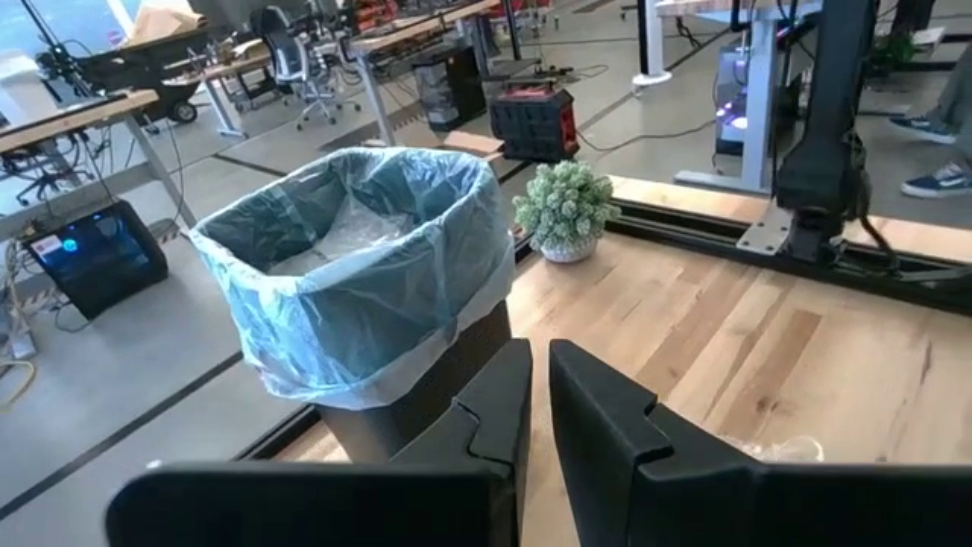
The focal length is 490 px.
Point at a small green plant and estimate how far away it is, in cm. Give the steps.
Location: (565, 210)
Edges: (517, 216), (610, 195)
Size in the image = √((610 - 517)² + (216 - 195)²) = 95 px
Physical size ≈ 13.5 cm
Distance = focal length · physical size / size in the image = 490 · 13.5 / 95 = 69.6 cm
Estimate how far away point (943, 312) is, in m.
0.530
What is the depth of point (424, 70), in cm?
361.4
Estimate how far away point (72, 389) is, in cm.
211.2
